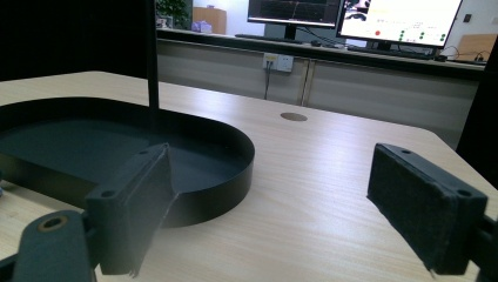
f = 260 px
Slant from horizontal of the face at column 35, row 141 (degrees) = 0 deg
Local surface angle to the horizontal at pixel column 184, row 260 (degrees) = 0 deg
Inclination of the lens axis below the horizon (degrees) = 23 deg
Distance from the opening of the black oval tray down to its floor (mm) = 28mm
